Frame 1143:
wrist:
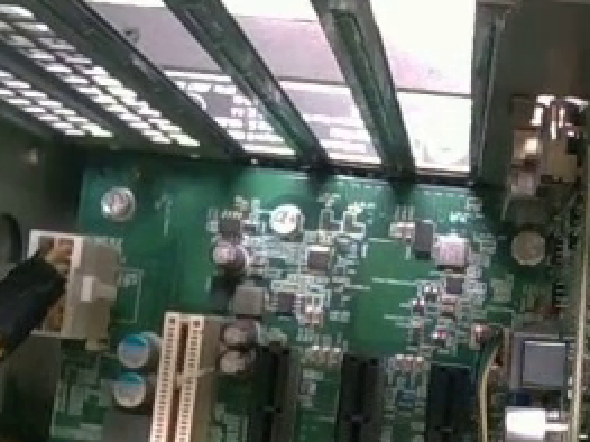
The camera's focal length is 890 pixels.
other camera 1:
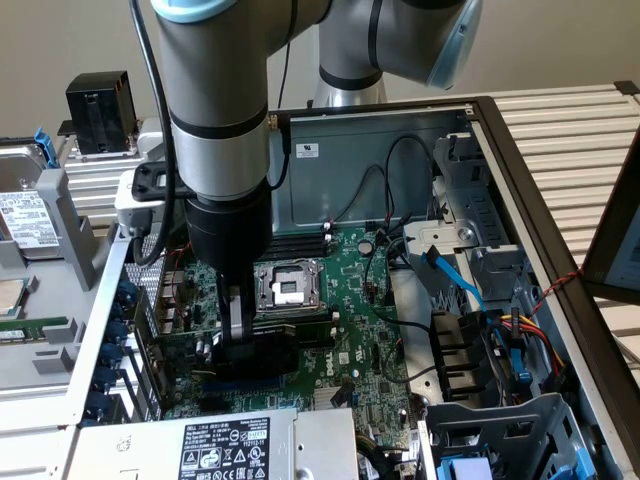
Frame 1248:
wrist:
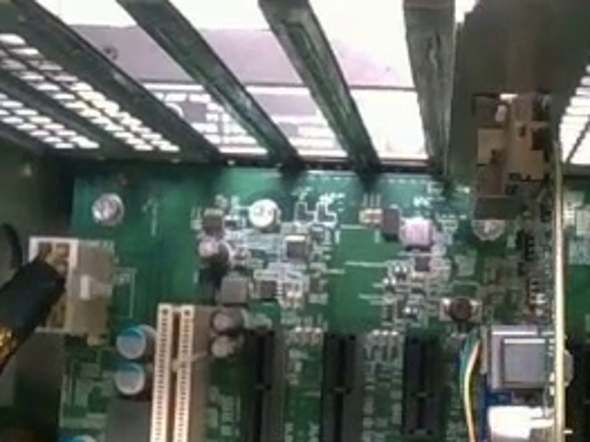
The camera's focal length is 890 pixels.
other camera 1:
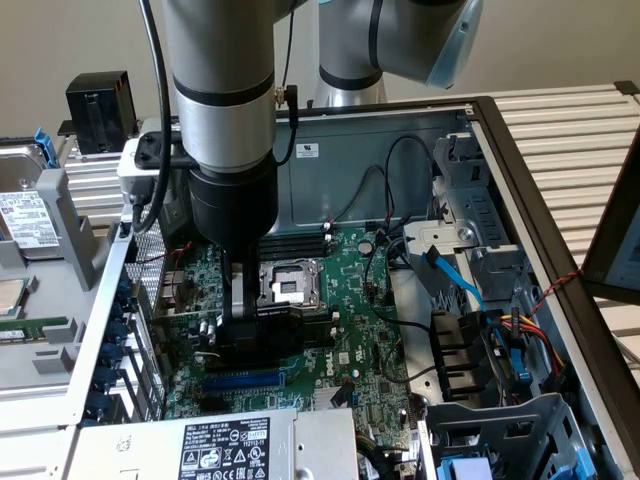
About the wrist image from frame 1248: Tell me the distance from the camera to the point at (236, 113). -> Somewhere near 192 millimetres.
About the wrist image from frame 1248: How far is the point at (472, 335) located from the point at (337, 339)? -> Close to 34 millimetres.
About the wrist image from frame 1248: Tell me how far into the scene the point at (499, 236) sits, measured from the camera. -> About 225 millimetres.
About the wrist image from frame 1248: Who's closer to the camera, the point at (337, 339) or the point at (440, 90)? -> The point at (440, 90) is closest.
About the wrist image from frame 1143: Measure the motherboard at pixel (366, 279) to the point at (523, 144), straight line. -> I'd say 64 millimetres.
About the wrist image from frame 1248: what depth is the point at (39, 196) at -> Approximately 246 millimetres.
